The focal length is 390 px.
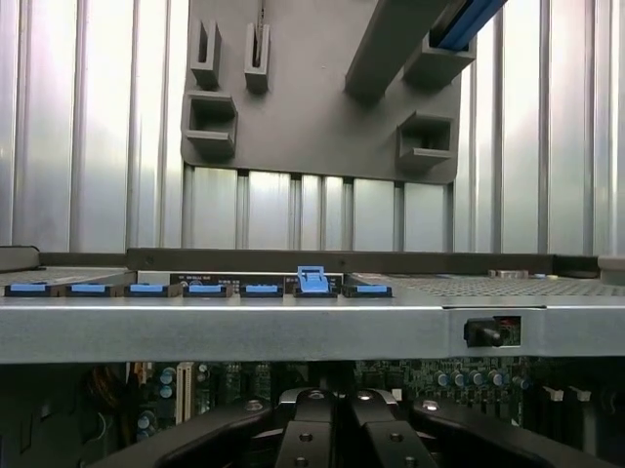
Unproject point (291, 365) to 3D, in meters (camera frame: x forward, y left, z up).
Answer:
(0.268, 0.014, -0.088)

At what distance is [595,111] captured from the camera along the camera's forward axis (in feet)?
1.031

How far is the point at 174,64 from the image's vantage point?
28.8 cm

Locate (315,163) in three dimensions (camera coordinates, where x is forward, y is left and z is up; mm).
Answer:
(291, -3, 57)

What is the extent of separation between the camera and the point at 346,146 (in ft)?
0.960

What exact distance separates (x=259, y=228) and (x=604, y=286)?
219mm

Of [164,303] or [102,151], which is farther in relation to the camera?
[102,151]

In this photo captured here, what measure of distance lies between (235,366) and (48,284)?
0.151 meters

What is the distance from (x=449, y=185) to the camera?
0.994ft

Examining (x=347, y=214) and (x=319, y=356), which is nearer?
(x=319, y=356)

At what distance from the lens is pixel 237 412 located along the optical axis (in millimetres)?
95

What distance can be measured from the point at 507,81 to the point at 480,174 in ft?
0.263

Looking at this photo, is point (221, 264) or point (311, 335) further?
point (221, 264)

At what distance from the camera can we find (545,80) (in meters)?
0.311

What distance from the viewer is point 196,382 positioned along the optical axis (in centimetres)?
26.0

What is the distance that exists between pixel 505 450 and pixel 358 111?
10.08 inches

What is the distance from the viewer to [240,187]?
291 millimetres
